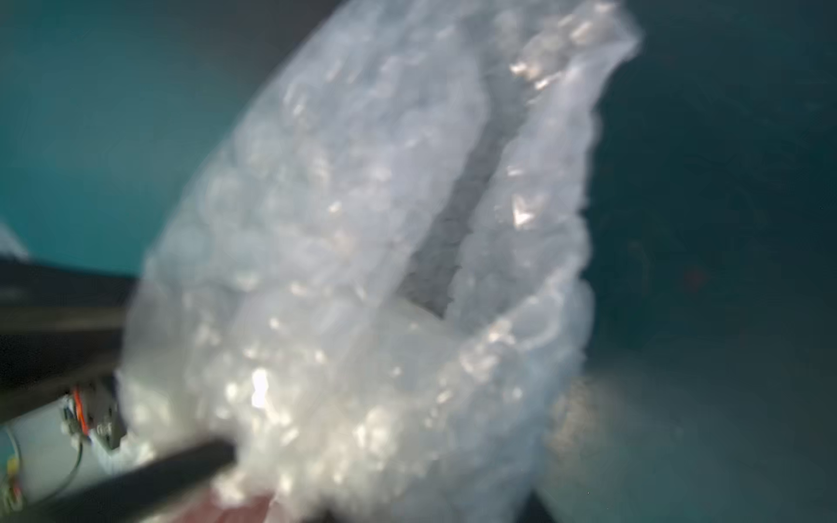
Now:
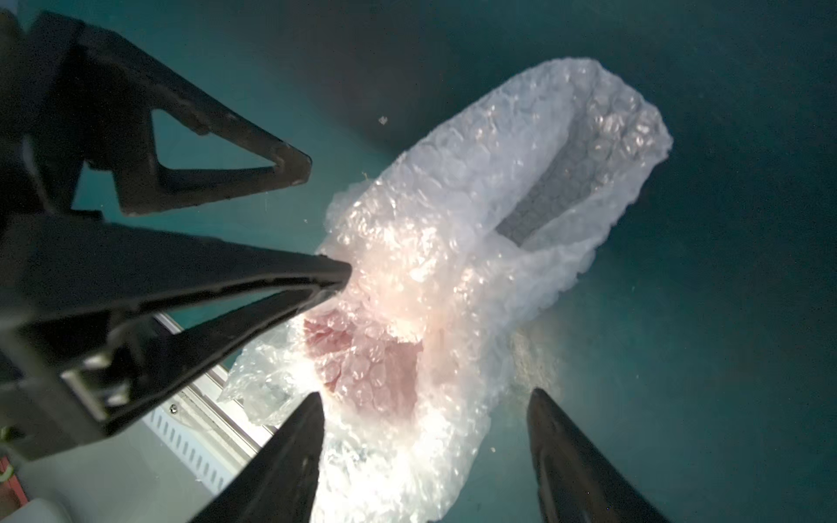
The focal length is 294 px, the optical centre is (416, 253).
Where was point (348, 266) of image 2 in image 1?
moved
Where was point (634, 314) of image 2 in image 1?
[691, 464]
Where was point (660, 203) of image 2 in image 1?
[740, 288]
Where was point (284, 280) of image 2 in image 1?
moved
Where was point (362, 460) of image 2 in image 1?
out of view
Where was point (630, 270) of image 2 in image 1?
[683, 394]
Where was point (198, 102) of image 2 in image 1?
moved
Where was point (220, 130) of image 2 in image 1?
moved
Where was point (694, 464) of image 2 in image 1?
out of view
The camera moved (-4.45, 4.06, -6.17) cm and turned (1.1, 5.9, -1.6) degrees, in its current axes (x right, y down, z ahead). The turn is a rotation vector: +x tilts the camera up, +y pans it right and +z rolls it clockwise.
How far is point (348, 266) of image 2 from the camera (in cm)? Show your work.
Same point in image 1: it moved, so can't triangulate
Depth ~ 12.4 cm
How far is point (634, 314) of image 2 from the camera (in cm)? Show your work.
Same point in image 1: (691, 464)
Lens distortion: small, but non-square pixels can throw off triangulation
Depth ~ 17.2 cm
